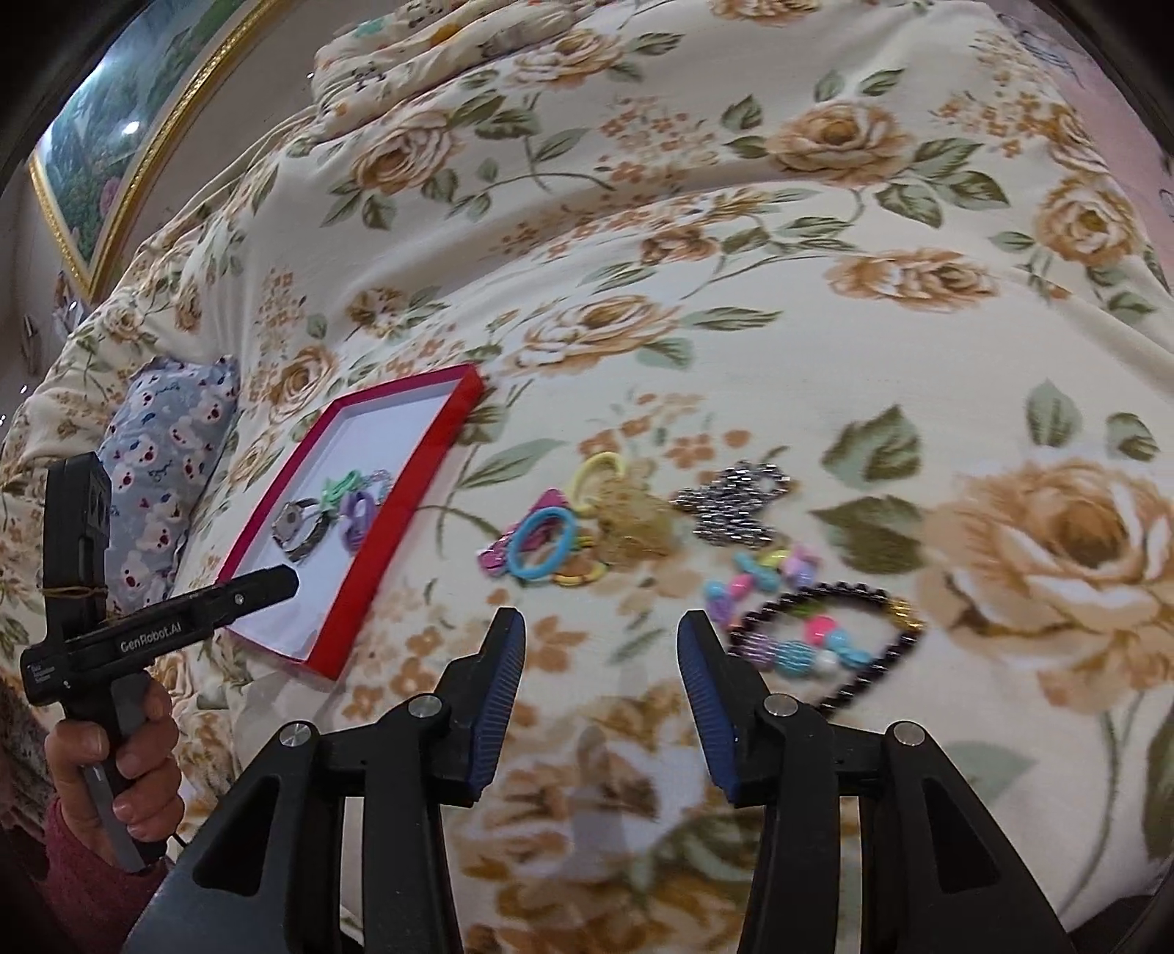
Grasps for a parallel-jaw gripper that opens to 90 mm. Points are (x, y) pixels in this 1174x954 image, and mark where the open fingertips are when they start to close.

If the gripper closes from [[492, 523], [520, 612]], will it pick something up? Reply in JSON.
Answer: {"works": false, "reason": "slips"}

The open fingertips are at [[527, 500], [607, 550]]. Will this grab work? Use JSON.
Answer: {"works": false, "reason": "blocked"}

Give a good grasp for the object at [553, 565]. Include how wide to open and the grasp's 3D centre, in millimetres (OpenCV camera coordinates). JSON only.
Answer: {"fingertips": [[508, 600], [573, 480]], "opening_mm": 80, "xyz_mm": [-28, 17, 236]}

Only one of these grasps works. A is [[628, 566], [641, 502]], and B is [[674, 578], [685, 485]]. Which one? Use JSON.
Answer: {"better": "A", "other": "slips"}

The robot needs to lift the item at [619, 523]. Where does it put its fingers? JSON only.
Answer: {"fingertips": [[625, 580], [641, 490]]}

